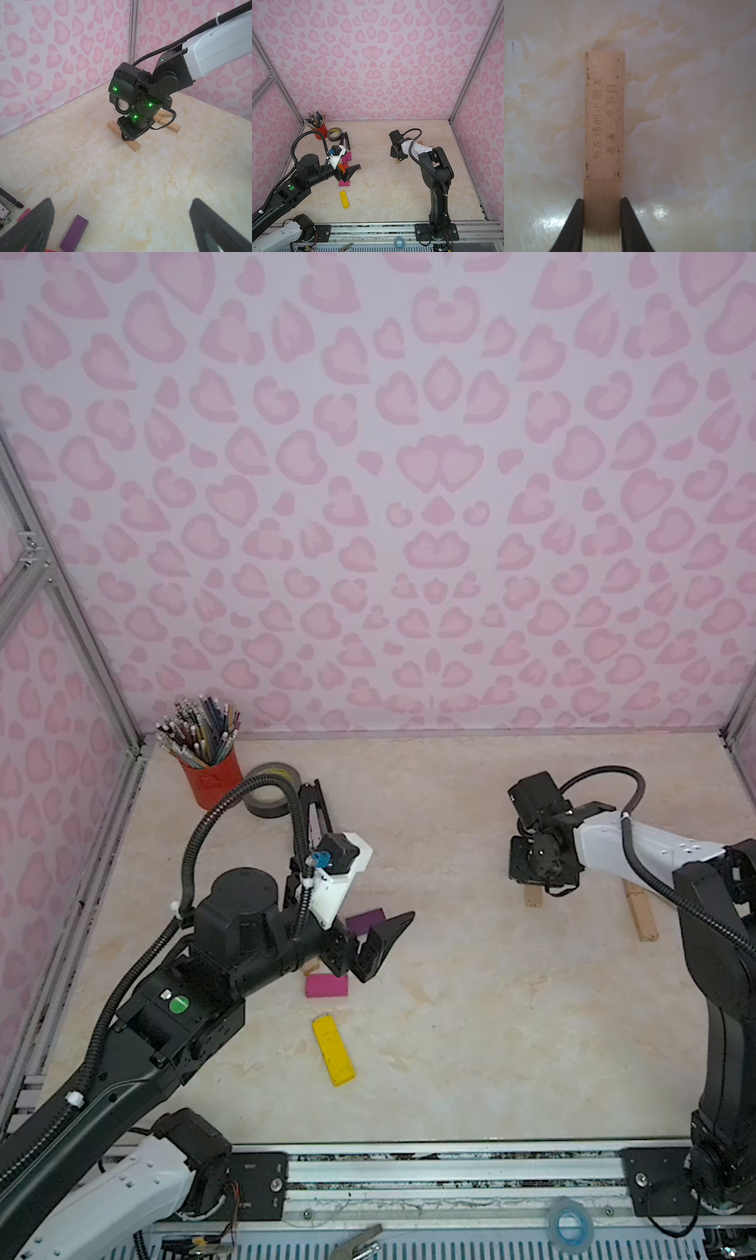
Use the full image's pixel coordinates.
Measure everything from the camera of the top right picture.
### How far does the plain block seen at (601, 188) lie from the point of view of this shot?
86 mm.

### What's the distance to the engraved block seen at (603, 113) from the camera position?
85 mm.

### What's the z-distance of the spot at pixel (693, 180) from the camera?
115 mm.

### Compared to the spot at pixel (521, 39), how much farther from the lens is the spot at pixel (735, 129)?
32 mm.

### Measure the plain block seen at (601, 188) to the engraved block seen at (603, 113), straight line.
44 mm.

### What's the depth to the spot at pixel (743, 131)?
119 mm.

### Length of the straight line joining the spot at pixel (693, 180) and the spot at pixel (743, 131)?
46 mm.

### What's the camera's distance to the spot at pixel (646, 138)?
107 mm.

